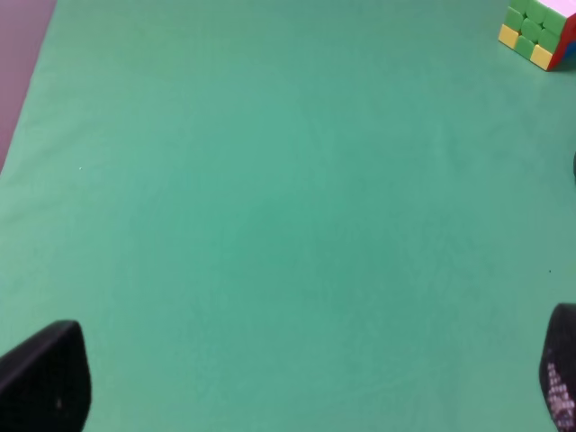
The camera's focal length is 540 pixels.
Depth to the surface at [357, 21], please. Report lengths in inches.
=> 20.5 in from the camera.
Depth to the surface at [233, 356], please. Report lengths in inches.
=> 14.0 in from the camera.
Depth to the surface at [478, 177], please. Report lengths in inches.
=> 16.4 in from the camera.
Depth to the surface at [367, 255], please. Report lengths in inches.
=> 15.3 in from the camera.
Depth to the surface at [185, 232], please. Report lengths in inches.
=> 16.1 in from the camera.
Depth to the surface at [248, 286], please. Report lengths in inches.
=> 15.0 in from the camera.
